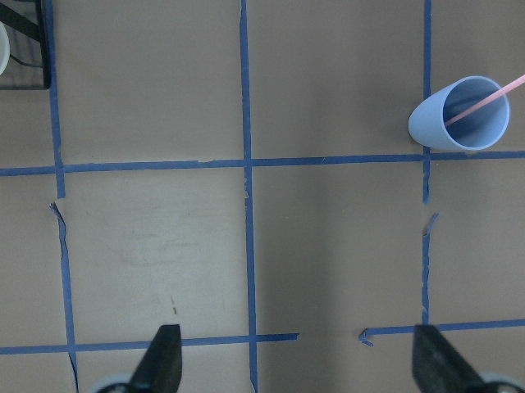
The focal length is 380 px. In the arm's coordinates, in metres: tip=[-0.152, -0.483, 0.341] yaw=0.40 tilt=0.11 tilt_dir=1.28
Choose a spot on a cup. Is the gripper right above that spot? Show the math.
Cup: pixel (474, 133)
Spot straight below the gripper: (259, 233)
Offset right in the picture ≈ 0.257 m
Offset up in the picture ≈ 0.120 m
Picture right, in the arm's axes = (cos(yaw), sin(yaw)) = (cos(0.40), sin(0.40)) = (0.921, 0.389)
Picture up, in the arm's axes = (-sin(yaw), cos(yaw)) = (-0.389, 0.921)
Move = offset right * picture right + offset up * picture up = 0.257 * (0.921, 0.389) + 0.120 * (-0.389, 0.921) = (0.190, 0.210) m
New position = tip + move = (-0.152, -0.483) + (0.190, 0.210) = (0.038, -0.273) m
Length of the move = sqrt(0.190^2 + 0.210^2) = 0.283 m
Lined up (within 0.02 m)? 0.283 >= 0.02, so no
